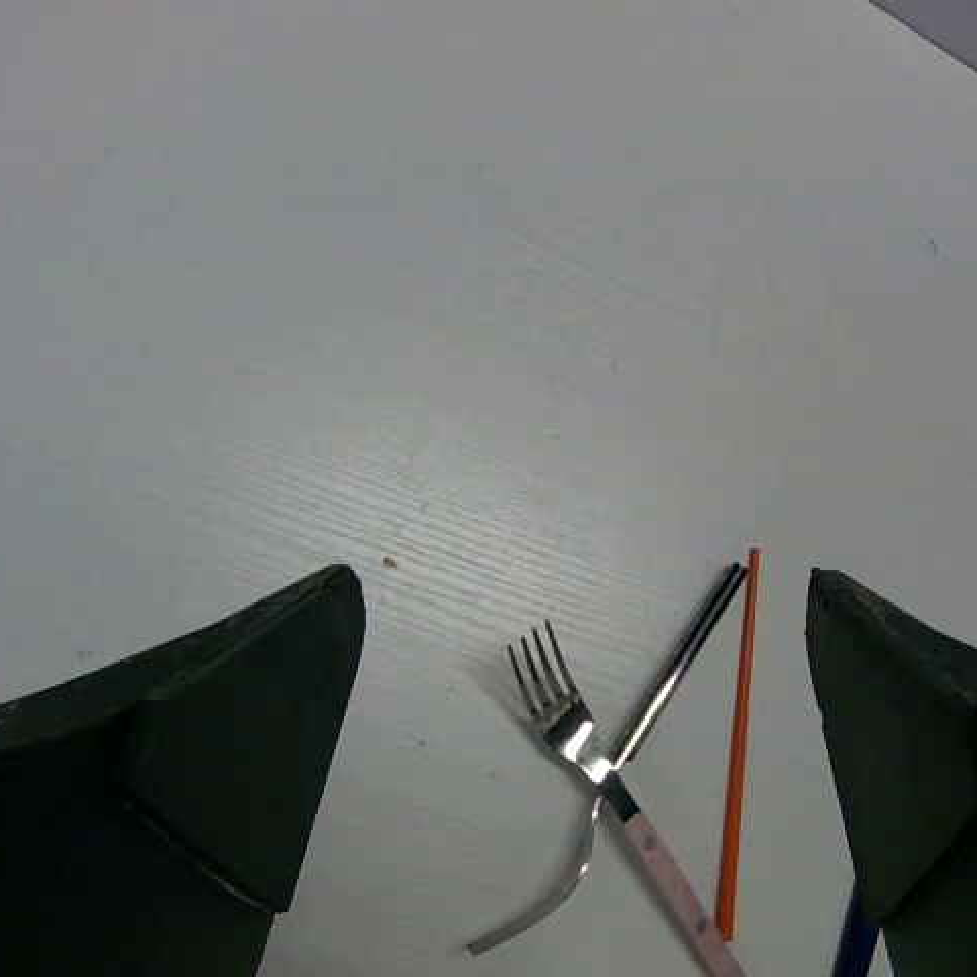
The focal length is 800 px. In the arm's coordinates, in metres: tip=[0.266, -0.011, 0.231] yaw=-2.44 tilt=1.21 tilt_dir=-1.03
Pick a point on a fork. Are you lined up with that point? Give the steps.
Fork: pixel (554, 703)
Where the gripper would land, going straight down: (398, 670)
Offset right in the image ≈ 0.070 m
Offset up in the image ≈ -0.012 m
Image right, in the arm's axes = (cos(yaw), sin(yaw)) = (cos(-2.44), sin(-2.44)) = (-0.764, -0.645)
Image up, in the arm's axes = (-sin(yaw), cos(yaw)) = (0.645, -0.764)
Move = offset right × image right + offset up × image up = 0.070 × (-0.764, -0.645) + (-0.012) × (0.645, -0.764) = (-0.061, -0.036) m
Goal = tip + move = (0.266, -0.011) + (-0.061, -0.036) = (0.205, -0.047) m
Length of the move = √((-0.061)² + (-0.036)²) = 0.071 m
Lined up (within 0.02 m)? 0.071 ≥ 0.02, so no
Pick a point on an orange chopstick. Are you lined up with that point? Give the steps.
Orange chopstick: pixel (727, 896)
Where the gripper would land, going straight down: (398, 670)
Offset right in the image ≈ 0.157 m
Offset up in the image ≈ -0.099 m
Image right, in the arm's axes = (cos(yaw), sin(yaw)) = (cos(-2.44), sin(-2.44)) = (-0.764, -0.645)
Image up, in the arm's axes = (-sin(yaw), cos(yaw)) = (0.645, -0.764)
Move = offset right × image right + offset up × image up = 0.157 × (-0.764, -0.645) + (-0.099) × (0.645, -0.764) = (-0.184, -0.026) m
Goal = tip + move = (0.266, -0.011) + (-0.184, -0.026) = (0.082, -0.037) m
Length of the move = √((-0.184)² + (-0.026)²) = 0.186 m
Lined up (within 0.02 m)? 0.186 ≥ 0.02, so no
